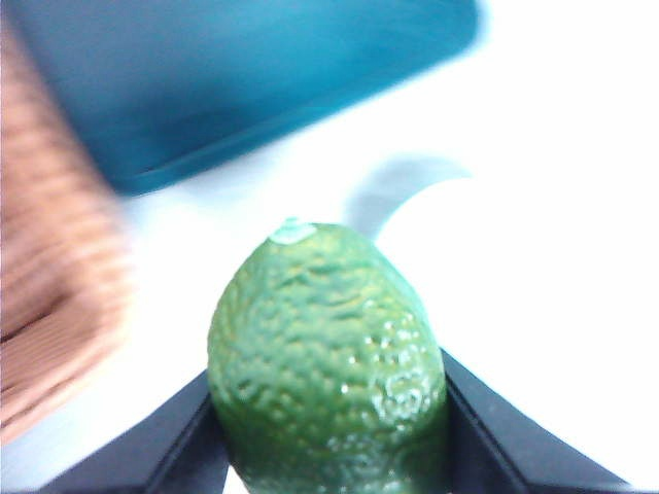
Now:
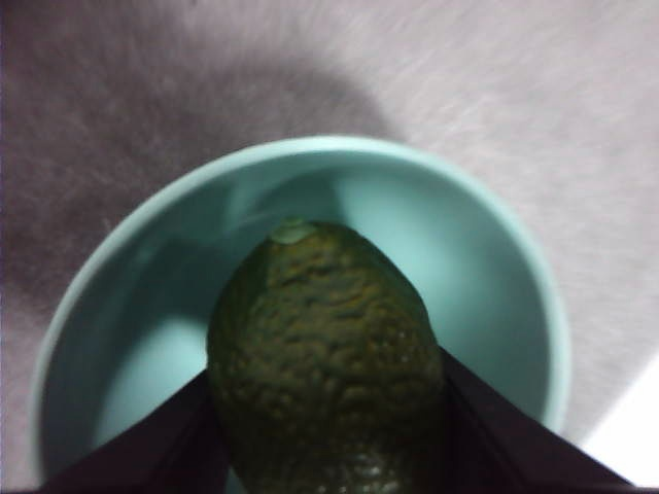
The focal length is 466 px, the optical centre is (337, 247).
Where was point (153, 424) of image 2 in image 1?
on the gripper
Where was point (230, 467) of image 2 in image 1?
on the gripper
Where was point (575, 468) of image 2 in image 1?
on the gripper
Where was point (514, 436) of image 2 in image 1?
on the gripper
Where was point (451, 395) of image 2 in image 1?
on the gripper
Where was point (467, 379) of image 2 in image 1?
on the gripper
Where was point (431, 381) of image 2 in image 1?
on the gripper
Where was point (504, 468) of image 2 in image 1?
on the gripper
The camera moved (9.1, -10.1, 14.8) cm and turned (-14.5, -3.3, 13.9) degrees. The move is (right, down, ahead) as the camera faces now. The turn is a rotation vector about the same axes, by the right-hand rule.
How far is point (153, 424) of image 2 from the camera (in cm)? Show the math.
In image 1: it moves with the camera, so can't triangulate
Estimated depth ~ 8.4 cm
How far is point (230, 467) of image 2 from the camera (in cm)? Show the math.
In image 1: it moves with the camera, so can't triangulate
Estimated depth ~ 10.5 cm
